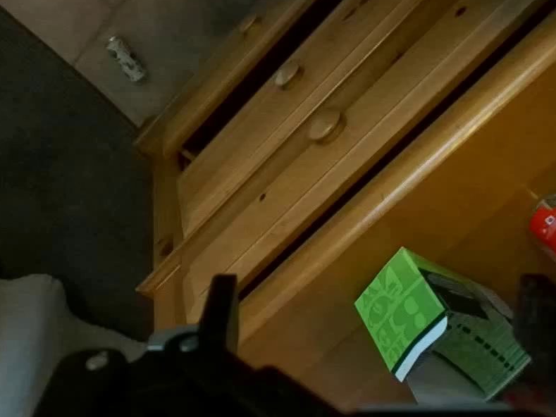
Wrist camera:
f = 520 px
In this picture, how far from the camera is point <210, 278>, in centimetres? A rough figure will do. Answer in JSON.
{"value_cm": 59}

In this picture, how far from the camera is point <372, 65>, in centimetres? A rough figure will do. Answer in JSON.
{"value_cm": 61}

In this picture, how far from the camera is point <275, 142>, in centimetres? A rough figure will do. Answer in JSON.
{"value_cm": 67}

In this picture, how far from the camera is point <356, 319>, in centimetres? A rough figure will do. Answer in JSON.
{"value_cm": 47}

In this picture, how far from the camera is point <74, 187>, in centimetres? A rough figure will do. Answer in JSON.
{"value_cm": 126}

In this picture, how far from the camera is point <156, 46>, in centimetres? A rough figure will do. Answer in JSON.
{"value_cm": 118}

